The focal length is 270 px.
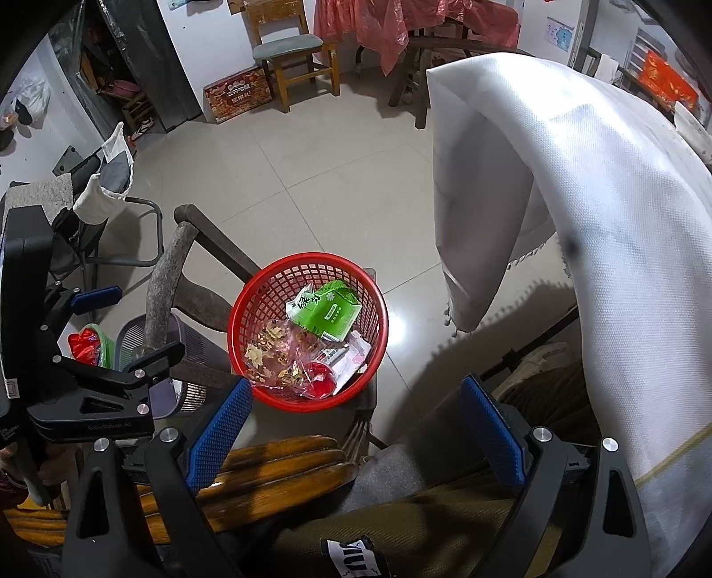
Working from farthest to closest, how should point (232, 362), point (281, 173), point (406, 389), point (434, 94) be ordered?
point (281, 173) > point (406, 389) > point (232, 362) > point (434, 94)

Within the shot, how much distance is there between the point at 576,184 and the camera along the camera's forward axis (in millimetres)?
62

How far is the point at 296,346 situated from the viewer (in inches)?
14.68

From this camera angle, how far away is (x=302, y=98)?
1.377 meters

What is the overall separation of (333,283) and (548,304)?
0.788 meters

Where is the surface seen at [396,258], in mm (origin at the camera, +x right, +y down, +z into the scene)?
(121, -140, 858)

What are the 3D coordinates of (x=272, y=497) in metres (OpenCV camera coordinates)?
(-0.044, 0.101, 0.110)

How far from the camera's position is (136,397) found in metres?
0.101

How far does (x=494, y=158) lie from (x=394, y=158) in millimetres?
1057

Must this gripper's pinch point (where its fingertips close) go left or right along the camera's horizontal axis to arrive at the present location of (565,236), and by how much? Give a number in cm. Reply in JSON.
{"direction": "right", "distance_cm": 6.8}

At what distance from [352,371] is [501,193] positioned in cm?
28.0

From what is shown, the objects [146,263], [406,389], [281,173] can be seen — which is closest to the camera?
[406,389]

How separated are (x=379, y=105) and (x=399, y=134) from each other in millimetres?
357

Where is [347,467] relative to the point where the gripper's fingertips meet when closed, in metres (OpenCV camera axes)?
(-0.009, 0.084, 0.044)

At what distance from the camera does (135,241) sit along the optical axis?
3.222ft

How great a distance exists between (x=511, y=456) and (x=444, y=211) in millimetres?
224

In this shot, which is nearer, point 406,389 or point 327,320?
point 327,320

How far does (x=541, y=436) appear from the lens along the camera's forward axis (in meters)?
0.063

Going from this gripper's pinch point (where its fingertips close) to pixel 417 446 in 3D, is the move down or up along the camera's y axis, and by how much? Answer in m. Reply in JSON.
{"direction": "down", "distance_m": 0.105}

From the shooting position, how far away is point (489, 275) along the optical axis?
295mm

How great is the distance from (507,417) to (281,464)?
0.118 metres

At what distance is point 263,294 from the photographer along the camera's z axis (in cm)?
37.5

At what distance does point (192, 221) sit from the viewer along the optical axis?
1.097ft

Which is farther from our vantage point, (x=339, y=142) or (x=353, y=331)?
(x=339, y=142)

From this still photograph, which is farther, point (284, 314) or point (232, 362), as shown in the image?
point (284, 314)

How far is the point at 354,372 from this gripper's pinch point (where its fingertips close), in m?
0.240

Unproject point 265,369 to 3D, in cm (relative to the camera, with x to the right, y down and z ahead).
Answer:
(-11.7, 8.5, 32.6)
